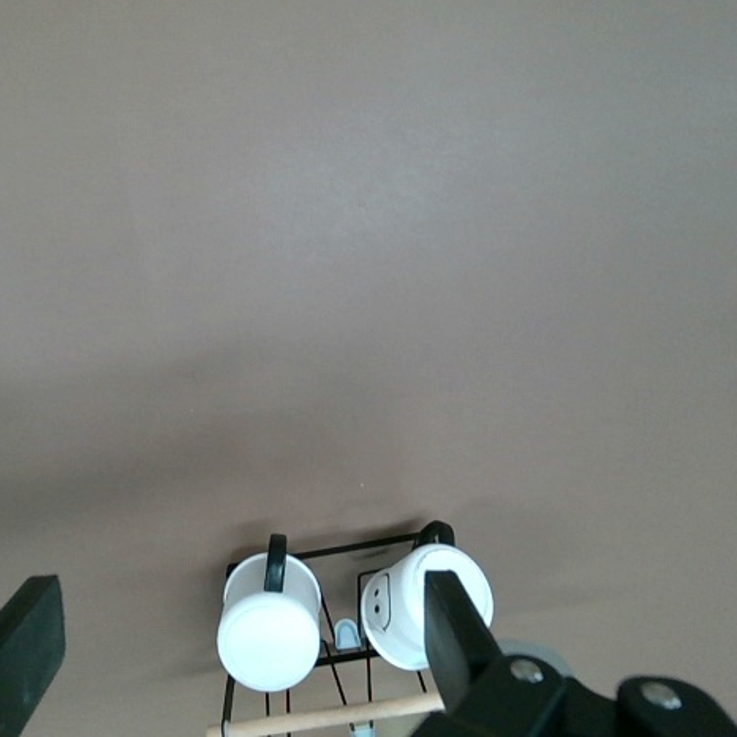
Prompt: what depth is the cup located at <269, 627> at
Response: 52 centimeters from the camera.

Prompt: I'd like to know the width of the cup located at <269, 627>.
Response: Best guess: 8 centimeters.

Prompt: Before I go further, how long is the cup located at <269, 627>?
Response: It's 13 centimeters long.

